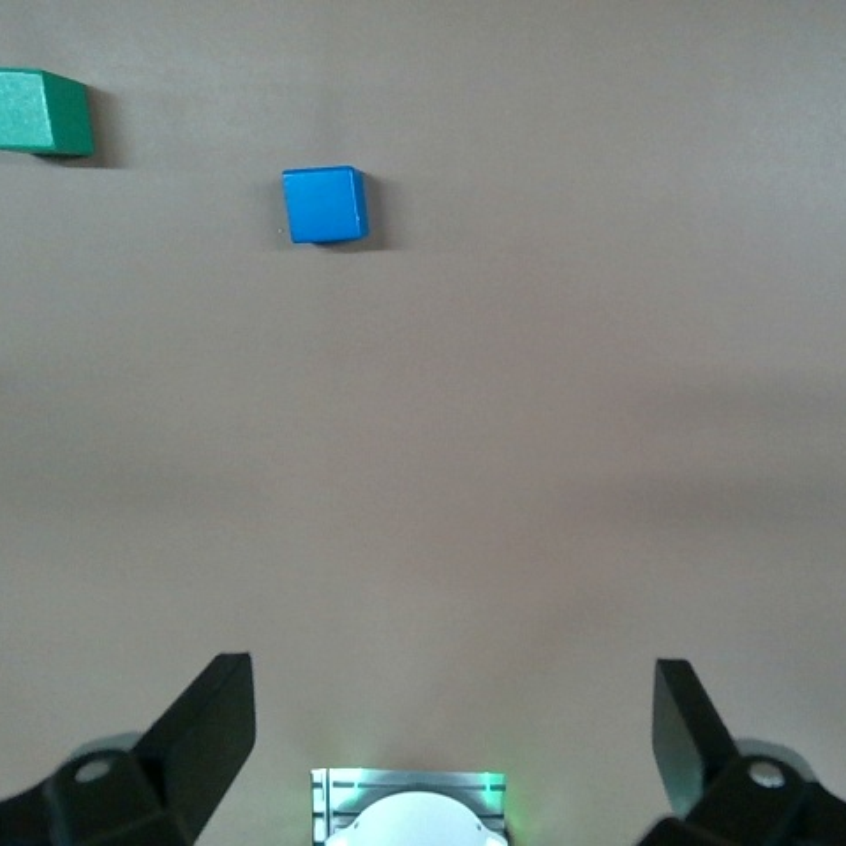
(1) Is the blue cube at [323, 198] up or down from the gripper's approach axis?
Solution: Up
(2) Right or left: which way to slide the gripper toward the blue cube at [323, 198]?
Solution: Left
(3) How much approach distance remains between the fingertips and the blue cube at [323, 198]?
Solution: 34.0 centimetres
